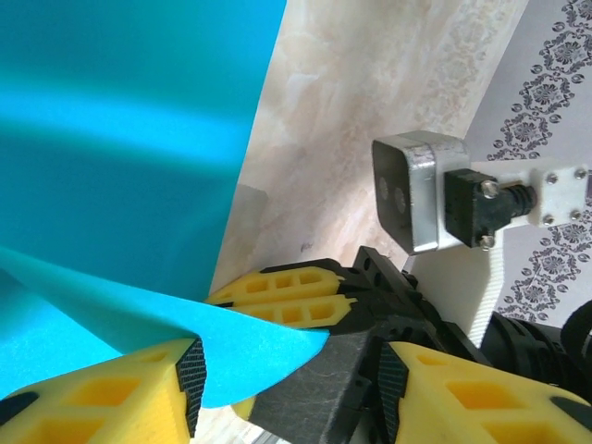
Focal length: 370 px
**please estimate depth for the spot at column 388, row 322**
130 millimetres

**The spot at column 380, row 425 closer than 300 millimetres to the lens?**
yep

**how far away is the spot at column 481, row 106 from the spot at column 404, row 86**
437 millimetres

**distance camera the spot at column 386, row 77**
204 millimetres

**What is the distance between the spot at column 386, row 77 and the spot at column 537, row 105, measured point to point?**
485 millimetres

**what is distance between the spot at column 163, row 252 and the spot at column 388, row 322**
82 millimetres

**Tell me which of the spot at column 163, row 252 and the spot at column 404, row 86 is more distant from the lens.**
the spot at column 404, row 86

